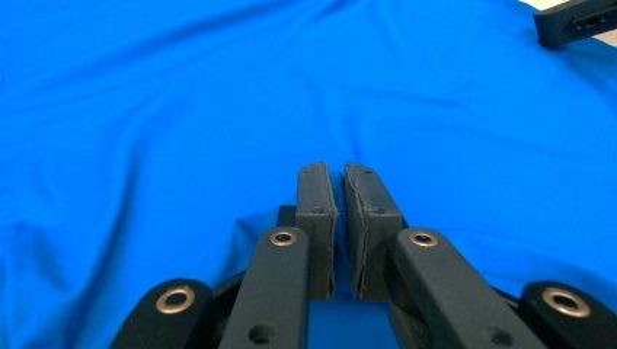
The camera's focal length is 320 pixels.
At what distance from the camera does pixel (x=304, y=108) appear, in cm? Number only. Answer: 16.7
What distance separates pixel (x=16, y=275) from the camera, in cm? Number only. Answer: 11.6
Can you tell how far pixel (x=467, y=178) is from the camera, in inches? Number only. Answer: 6.0
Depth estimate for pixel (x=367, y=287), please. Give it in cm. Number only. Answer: 8.4
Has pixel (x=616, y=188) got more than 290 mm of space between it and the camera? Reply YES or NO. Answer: NO
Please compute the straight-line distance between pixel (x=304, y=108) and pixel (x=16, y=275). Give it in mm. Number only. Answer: 138
